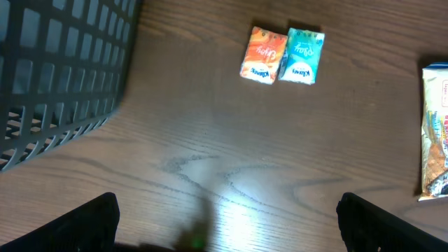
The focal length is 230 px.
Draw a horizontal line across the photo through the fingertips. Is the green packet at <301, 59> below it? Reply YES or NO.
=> NO
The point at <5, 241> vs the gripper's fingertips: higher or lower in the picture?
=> lower
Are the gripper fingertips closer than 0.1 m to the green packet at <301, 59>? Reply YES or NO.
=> NO
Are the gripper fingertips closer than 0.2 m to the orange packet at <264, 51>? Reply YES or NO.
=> NO
